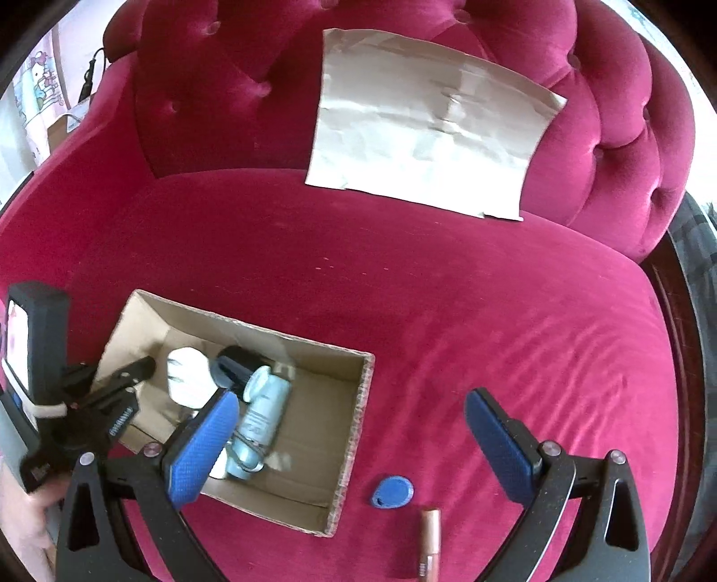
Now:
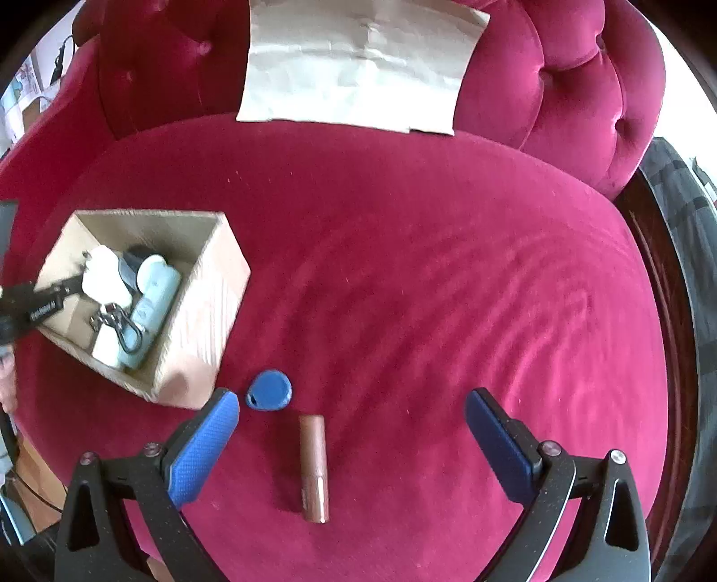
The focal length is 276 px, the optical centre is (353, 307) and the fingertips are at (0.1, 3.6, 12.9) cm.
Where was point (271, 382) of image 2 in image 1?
[394, 486]
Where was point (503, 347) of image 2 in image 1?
[563, 434]
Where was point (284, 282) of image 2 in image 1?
[397, 395]
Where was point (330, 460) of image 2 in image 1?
[441, 540]
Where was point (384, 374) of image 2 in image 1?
[482, 468]
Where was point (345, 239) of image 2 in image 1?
[447, 349]
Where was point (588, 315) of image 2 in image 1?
[622, 393]
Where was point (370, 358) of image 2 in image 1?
[471, 456]
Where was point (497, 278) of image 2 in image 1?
[561, 376]
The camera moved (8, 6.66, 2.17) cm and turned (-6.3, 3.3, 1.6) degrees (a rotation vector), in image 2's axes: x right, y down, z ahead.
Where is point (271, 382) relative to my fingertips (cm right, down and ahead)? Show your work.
Same point in image 1: (394, 486)
Lens distortion: too large to triangulate
Depth ≈ 17.2 cm
Right of the camera ≈ -5.5 cm
Down from the camera ≈ 4.9 cm
Offset = (right, down, depth) − fingertips = (-5.5, 4.9, 17.2) − (0.1, 3.6, 12.9) = (-5.6, 1.3, 4.3) cm
If I closed now, would that point be between the fingertips? no
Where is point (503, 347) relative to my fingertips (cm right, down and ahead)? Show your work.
Same point in image 1: (563, 434)
Lens distortion: too large to triangulate
Depth ≈ 18.9 cm
Right of the camera ≈ 11.6 cm
Down from the camera ≈ 3.1 cm
Offset = (right, down, depth) − fingertips = (11.6, 3.1, 18.9) − (0.1, 3.6, 12.9) = (11.5, -0.5, 6.0) cm
If I closed now, would that point be between the fingertips? no
